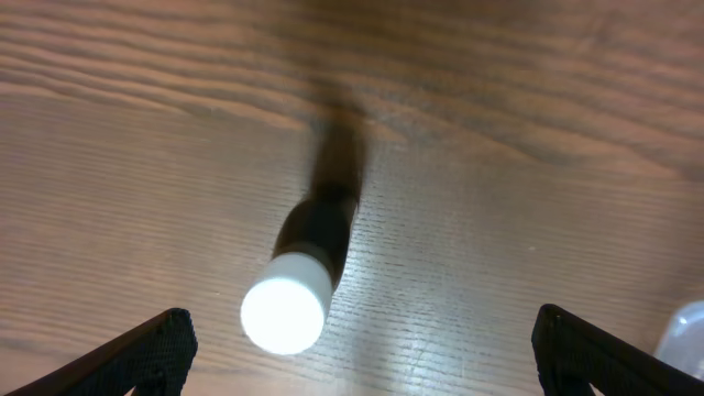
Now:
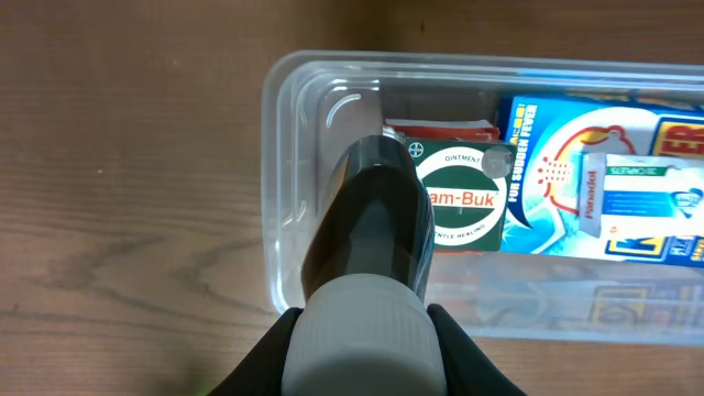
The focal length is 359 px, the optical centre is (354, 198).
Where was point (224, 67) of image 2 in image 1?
[581, 261]
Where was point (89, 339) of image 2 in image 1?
out of view
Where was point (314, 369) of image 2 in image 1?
moved
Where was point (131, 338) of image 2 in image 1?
out of view
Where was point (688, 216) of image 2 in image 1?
out of view
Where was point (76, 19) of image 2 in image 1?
[440, 191]
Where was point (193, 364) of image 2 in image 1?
out of view
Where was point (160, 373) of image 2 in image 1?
out of view
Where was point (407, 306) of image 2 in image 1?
moved
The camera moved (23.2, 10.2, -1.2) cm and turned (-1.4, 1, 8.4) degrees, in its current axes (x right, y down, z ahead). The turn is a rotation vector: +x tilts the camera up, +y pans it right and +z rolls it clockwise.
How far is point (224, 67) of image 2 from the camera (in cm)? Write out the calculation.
Same point in image 1: (581, 261)
Lens distortion: small
Without the rotation = (581, 261) rotated by (1.4, -1, -8.4) degrees = (578, 219)
Disparity in x = 578 - 224 = 354 px
Pixels from centre = 578 - 354 = 224 px
Depth = (focal length * move right - pixels from centre * move ahead) / disparity = (359 * 23.2 - 224 * (-1.2)) / 354 = (8328.8 - (-268.8)) / 354 = 8597.6 / 354 = 24.3 cm
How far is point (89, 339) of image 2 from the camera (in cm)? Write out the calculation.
Same point in image 1: out of view, so can't triangulate
Depth by eye: about 30.1 cm
